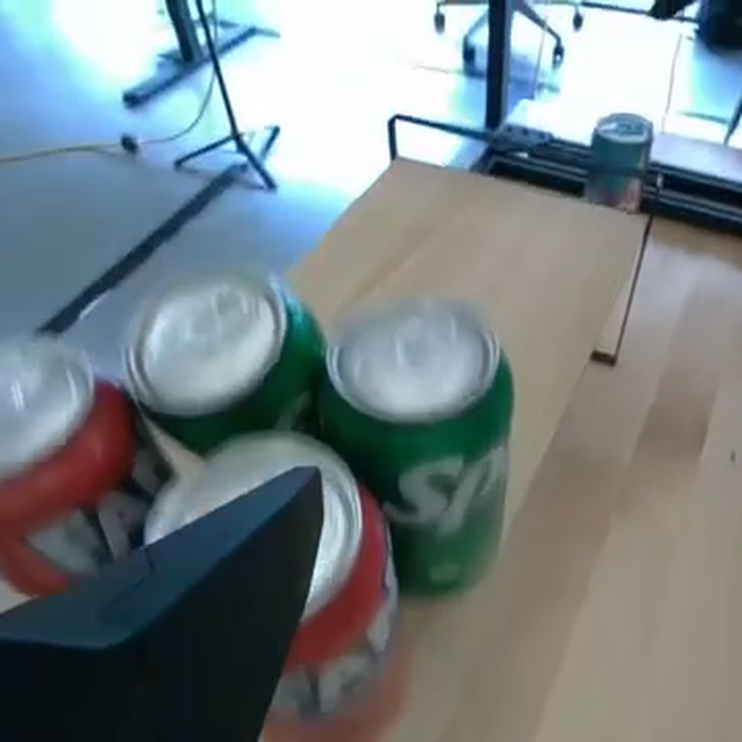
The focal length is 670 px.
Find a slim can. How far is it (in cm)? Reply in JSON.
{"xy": [623, 130], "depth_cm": 56.8}
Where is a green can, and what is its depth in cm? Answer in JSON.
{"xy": [413, 402], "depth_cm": 20.0}
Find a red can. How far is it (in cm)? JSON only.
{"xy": [34, 464], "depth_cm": 19.0}
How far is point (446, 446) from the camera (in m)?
0.203
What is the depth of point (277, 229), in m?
2.069
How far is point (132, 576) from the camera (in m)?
0.068
